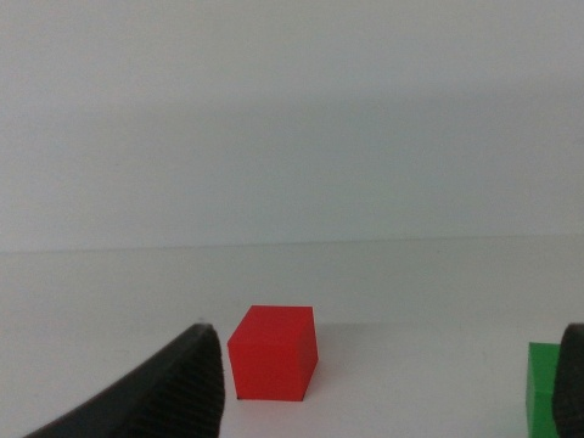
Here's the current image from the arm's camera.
- If the green cube at [543, 352] and the red cube at [271, 342] are sorted by x with reverse=False, which ends up last, the red cube at [271, 342] or the green cube at [543, 352]?
- the green cube
- Is the green cube at [543, 352]'s center x pixel coordinate greater than the red cube at [271, 342]'s?
- yes
